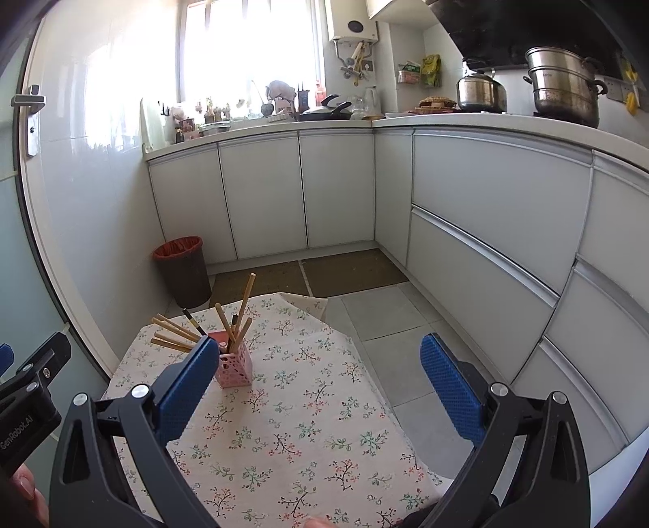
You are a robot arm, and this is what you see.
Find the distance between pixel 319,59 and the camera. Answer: about 1.354 meters
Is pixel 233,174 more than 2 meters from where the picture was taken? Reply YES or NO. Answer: NO
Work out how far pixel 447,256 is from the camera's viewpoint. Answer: about 0.810 meters
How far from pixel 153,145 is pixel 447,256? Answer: about 1.480 meters
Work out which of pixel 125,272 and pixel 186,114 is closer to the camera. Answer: pixel 125,272
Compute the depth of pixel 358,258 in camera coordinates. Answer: about 1.459 meters
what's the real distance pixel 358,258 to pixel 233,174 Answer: about 0.836 meters
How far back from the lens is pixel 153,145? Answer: about 0.994 meters
